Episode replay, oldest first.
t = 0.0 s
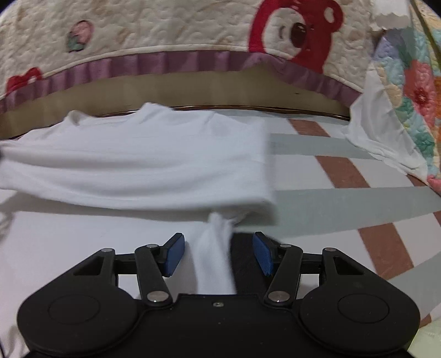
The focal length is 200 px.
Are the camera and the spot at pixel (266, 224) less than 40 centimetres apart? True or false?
True.

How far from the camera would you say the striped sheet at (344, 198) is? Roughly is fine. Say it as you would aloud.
Twenty-three centimetres.

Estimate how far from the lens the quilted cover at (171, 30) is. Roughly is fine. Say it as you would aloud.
Twenty-seven centimetres.

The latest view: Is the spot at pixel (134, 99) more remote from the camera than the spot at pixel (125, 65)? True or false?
True.

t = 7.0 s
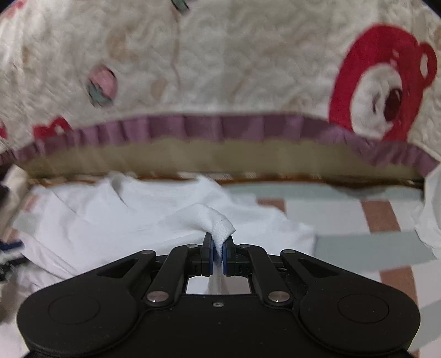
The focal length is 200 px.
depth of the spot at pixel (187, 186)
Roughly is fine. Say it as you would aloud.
Thirty-four centimetres.

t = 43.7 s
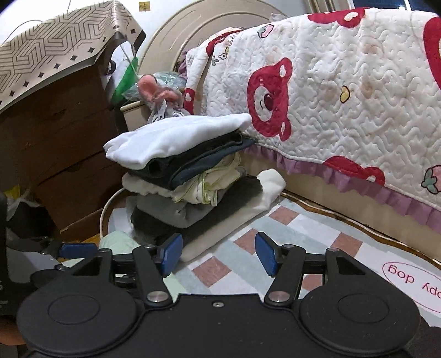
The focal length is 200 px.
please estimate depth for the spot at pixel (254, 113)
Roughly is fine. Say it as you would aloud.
Sixty-four centimetres.

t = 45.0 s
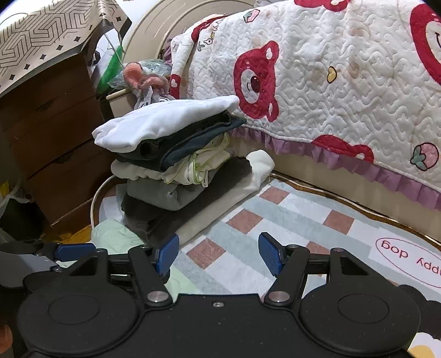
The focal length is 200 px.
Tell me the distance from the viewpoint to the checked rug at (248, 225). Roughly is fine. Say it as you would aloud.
Fifty centimetres.

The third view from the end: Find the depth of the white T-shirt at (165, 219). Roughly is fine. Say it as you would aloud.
Twenty-nine centimetres.

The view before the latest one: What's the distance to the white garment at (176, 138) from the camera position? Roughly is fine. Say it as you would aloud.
Thirty-eight centimetres.

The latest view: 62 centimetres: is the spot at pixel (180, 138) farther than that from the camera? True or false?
False.

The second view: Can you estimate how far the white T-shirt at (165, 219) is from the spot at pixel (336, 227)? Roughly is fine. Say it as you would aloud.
Twenty-five centimetres.

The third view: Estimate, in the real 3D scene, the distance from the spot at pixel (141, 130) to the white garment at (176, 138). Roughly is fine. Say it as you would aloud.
Eighteen centimetres.

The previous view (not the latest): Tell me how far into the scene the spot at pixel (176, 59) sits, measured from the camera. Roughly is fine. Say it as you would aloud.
One hundred one centimetres.

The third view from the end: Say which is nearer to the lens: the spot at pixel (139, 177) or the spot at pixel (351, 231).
The spot at pixel (351, 231).

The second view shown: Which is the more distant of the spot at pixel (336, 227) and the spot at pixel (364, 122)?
The spot at pixel (336, 227).

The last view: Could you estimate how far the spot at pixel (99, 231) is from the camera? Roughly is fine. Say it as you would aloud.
Fifty-three centimetres.

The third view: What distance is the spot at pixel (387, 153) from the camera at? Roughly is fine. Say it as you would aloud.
Thirty-two centimetres.

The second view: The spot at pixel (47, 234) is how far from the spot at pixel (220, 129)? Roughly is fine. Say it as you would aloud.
Thirty-eight centimetres.

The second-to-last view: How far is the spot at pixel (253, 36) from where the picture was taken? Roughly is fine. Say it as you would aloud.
Fifty-three centimetres.

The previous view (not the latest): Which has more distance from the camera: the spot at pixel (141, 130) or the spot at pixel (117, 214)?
The spot at pixel (117, 214).

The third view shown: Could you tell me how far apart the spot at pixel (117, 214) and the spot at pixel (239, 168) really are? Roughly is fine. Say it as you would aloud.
Forty-three centimetres.

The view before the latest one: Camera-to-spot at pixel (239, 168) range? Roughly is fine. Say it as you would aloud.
Fifty-three centimetres.

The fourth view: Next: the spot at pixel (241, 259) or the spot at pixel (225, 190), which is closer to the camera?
The spot at pixel (241, 259).

